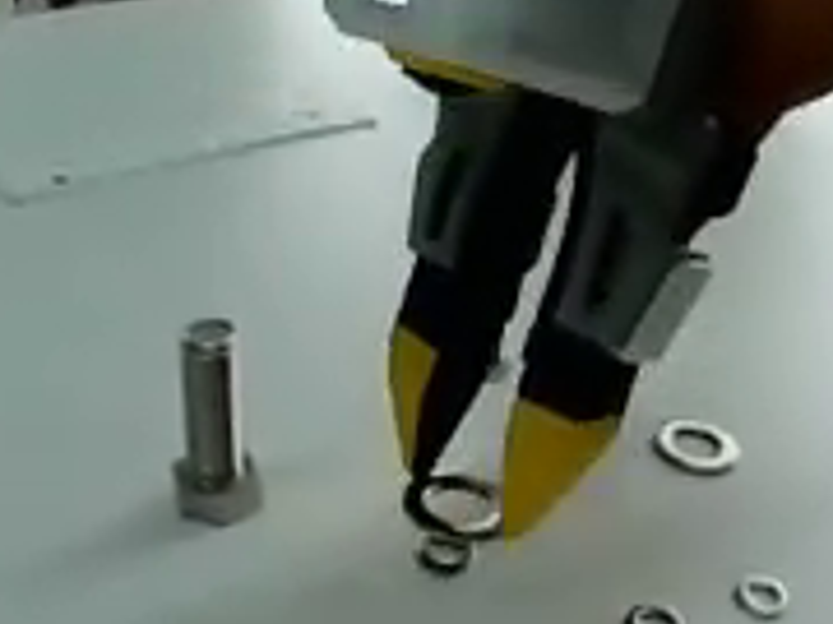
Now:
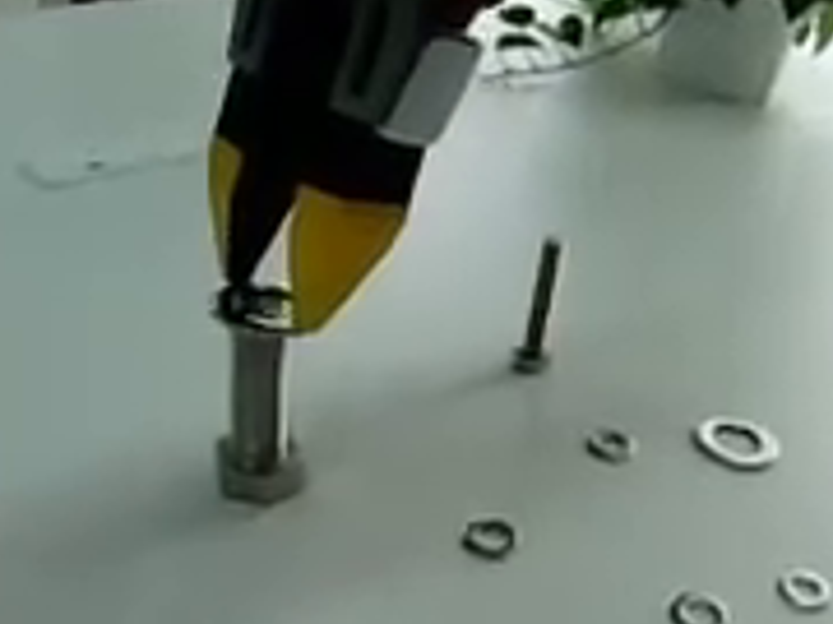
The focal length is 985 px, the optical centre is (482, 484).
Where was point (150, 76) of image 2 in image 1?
[127, 85]
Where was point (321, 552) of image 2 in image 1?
[289, 571]
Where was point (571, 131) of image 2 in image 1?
hidden
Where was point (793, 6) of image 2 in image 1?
out of view
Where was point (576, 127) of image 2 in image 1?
hidden
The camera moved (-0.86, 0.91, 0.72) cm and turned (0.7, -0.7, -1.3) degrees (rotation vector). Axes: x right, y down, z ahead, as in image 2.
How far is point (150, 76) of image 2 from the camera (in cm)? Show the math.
Same point in image 1: (127, 85)
Lens distortion: too large to triangulate
Estimated depth ≈ 76.1 cm
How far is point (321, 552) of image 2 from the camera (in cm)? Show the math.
Same point in image 1: (289, 571)
Lens distortion: small
With the camera's turn undone = (289, 571) rotated by (-0.7, 0.7, 1.3) degrees = (299, 579)
Disparity in y = 579 - 552 = 27 px
Pixels from centre = 579 - 484 = 95 px
Depth = (focal length · move down - pixels from centre · move ahead) / disparity = (985 · 0.91 - 95 · 0.72) / 27 = (896.35 - 68.4) / 27 = 827.95 / 27 = 30.7 cm
